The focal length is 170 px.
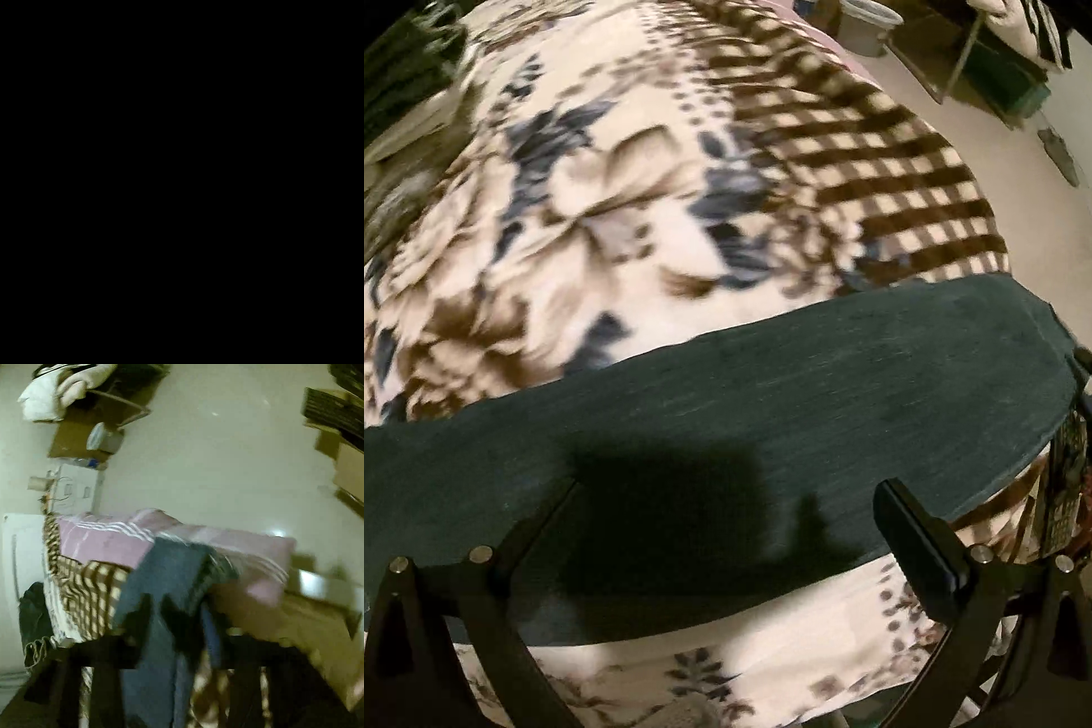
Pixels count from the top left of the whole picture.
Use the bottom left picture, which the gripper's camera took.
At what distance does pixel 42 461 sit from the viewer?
103.7cm

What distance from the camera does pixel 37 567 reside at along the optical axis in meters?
1.152

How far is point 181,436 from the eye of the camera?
2.474 feet

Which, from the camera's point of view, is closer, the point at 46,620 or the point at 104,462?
the point at 46,620

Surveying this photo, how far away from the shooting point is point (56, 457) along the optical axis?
977 mm

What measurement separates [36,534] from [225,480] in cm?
155.7

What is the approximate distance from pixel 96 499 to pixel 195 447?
0.967 meters

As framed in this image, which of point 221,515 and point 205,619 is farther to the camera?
point 221,515

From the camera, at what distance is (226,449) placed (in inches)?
24.06

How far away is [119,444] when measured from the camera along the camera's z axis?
1132 millimetres

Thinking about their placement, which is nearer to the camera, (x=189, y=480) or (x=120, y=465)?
(x=189, y=480)

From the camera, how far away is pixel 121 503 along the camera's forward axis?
1043 millimetres

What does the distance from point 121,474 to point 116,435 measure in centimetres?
40.0

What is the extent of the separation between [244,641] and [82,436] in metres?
1.619

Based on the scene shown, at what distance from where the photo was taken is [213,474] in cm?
65.0

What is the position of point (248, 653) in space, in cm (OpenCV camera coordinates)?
(2.9, 4.6, 6.0)

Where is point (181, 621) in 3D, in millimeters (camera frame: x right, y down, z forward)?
(0, 46, 99)

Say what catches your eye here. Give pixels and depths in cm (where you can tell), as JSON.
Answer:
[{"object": "pants", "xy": [170, 566]}, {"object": "blanket", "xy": [86, 588]}, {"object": "grey bucket", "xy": [104, 438], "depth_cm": 106.1}, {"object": "pale floor", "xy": [204, 462], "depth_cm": 67.5}]
